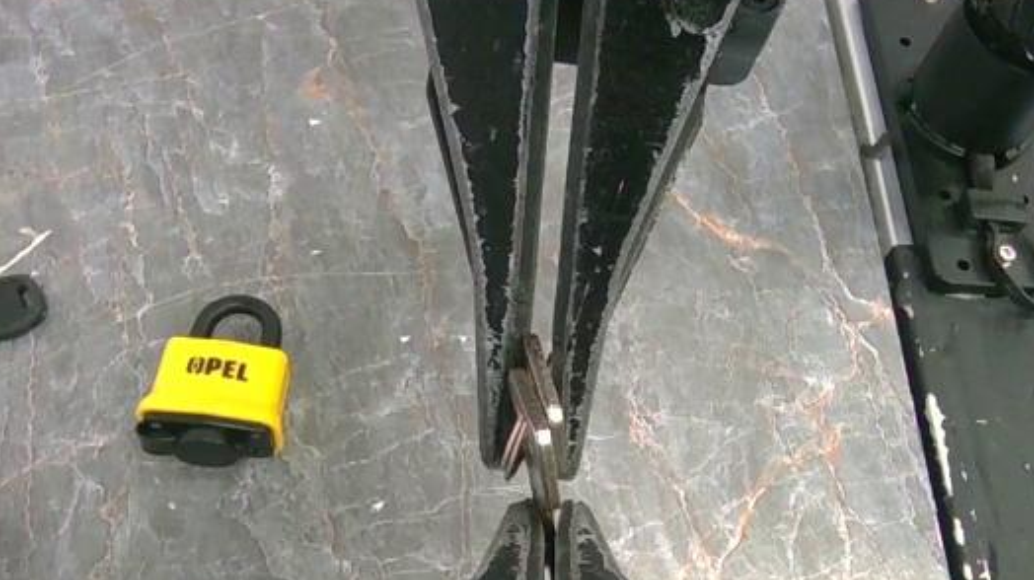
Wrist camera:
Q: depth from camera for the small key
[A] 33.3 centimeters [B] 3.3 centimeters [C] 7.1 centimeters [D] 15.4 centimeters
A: A
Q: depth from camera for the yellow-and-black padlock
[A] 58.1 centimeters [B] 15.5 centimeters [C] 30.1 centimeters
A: C
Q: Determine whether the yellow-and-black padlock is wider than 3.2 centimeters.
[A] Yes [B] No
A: A
